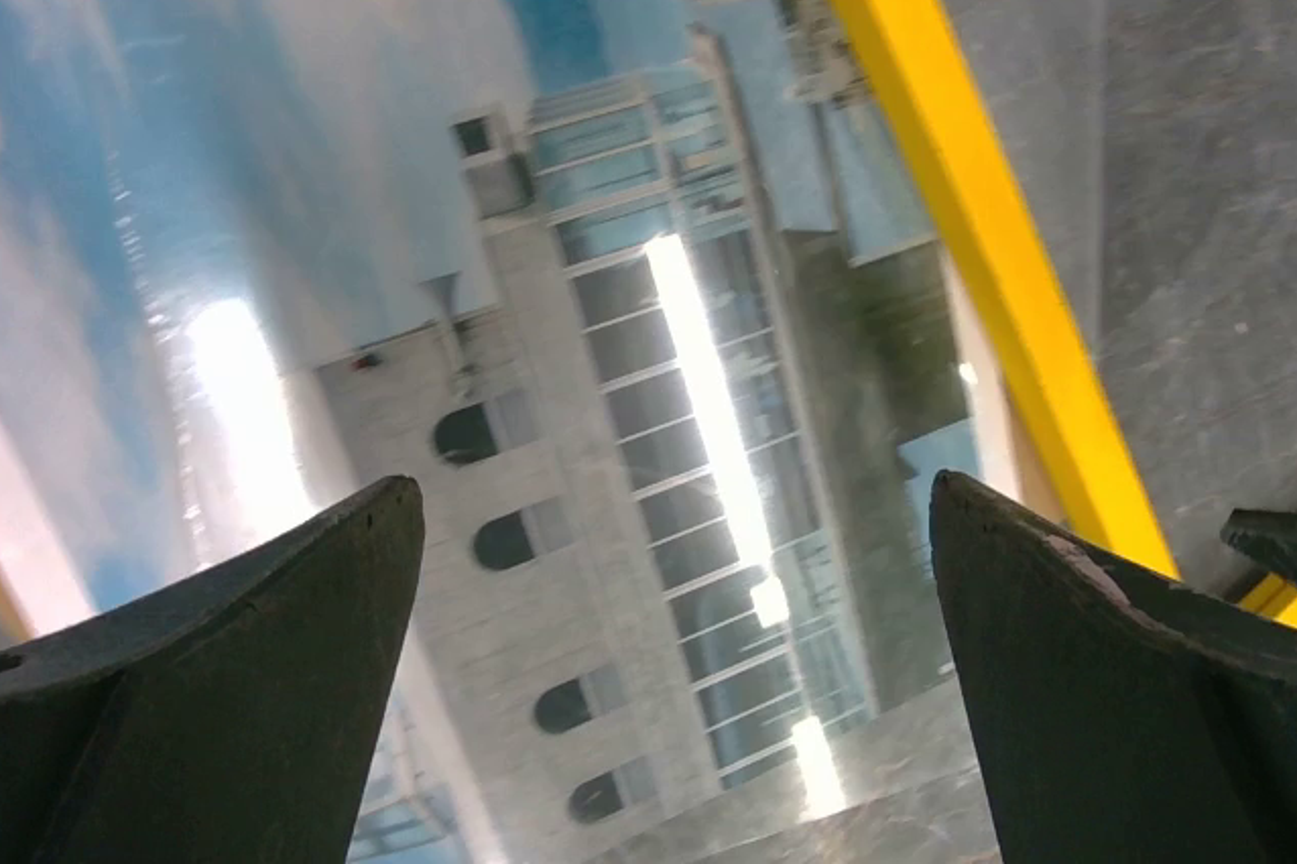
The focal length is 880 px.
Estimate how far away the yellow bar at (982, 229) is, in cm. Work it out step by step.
Real span ≈ 2.7 cm
Opposite edges: (948, 246), (1028, 209)
Span in the image = √((1028 − 948)² + (246 − 209)²) = 88 px
Depth = focal length × real span ÷ span in the image = 880 × 2.7 ÷ 88 = 27.0 cm
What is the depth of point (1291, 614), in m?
0.37
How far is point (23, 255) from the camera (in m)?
0.21
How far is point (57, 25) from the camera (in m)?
0.20
